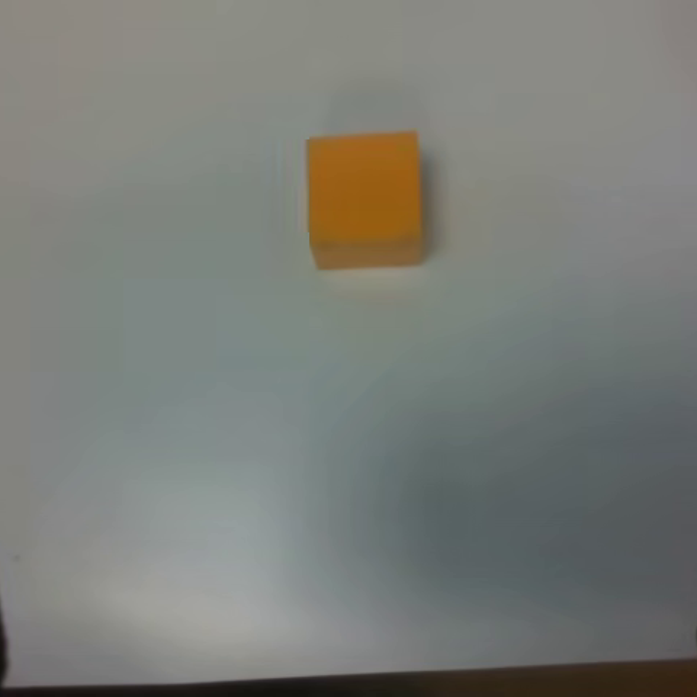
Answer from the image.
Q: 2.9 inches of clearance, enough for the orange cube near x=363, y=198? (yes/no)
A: Yes.
